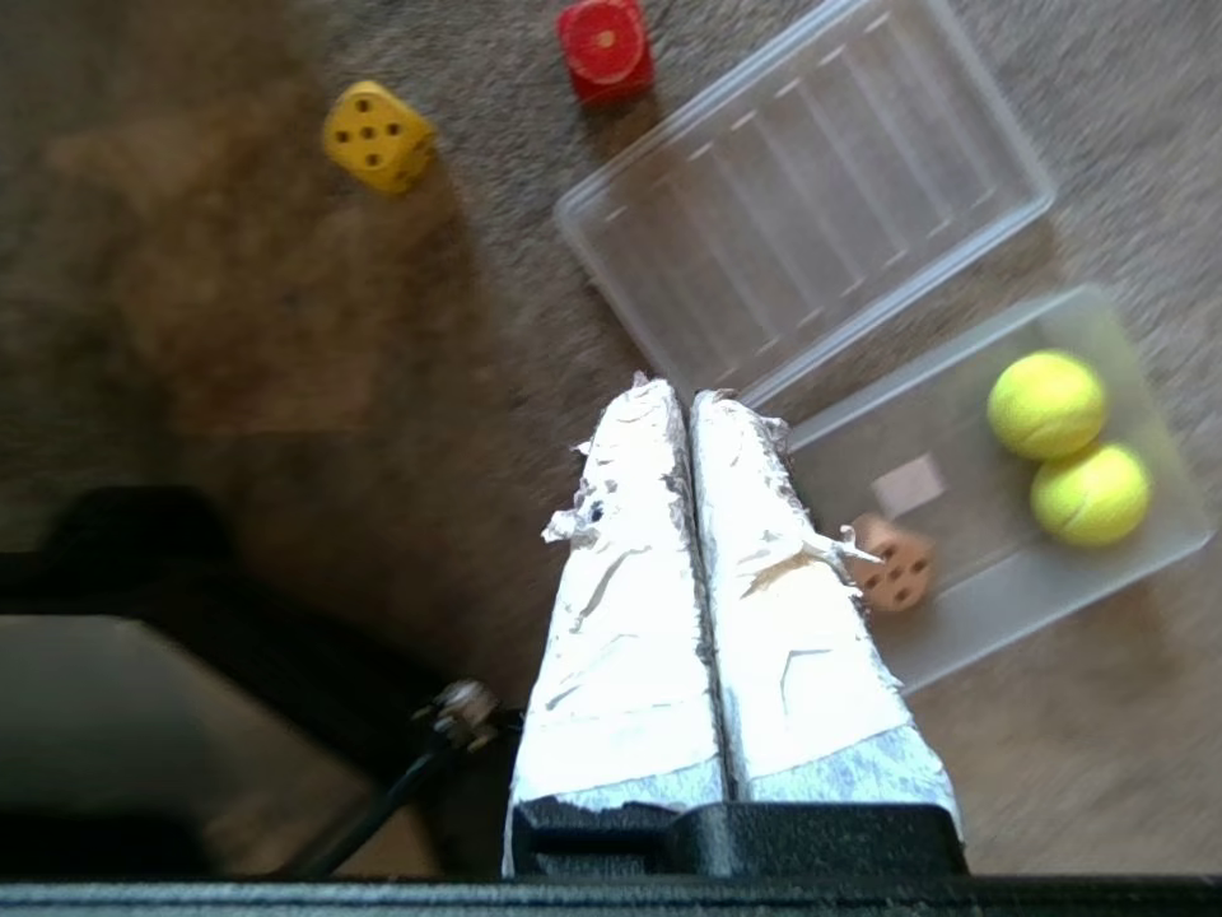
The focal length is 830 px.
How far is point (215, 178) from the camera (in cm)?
54.3
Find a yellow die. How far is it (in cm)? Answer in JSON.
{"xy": [381, 135], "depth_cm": 48.6}
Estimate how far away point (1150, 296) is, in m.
0.535
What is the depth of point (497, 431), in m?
0.570
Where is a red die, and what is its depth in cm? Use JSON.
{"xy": [624, 61], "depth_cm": 47.3}
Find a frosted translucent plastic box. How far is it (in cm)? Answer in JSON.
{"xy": [895, 447], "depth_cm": 55.8}
